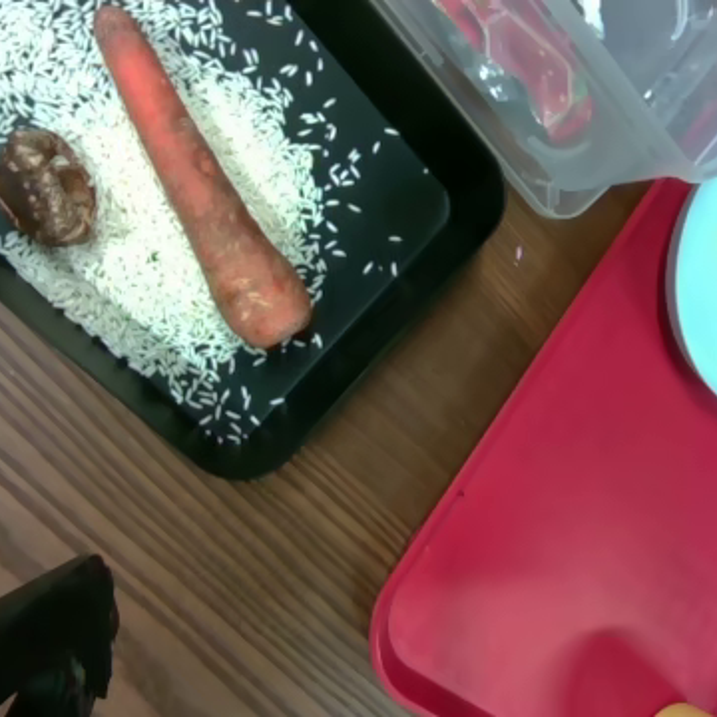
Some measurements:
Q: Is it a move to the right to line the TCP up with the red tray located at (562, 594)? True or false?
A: true
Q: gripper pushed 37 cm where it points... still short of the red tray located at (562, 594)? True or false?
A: false
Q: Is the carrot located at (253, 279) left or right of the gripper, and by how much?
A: Maybe 7.1 cm left.
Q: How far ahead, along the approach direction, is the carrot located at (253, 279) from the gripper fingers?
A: Still 17.5 cm.
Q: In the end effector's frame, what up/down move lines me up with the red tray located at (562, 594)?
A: Move 21.5 cm down.
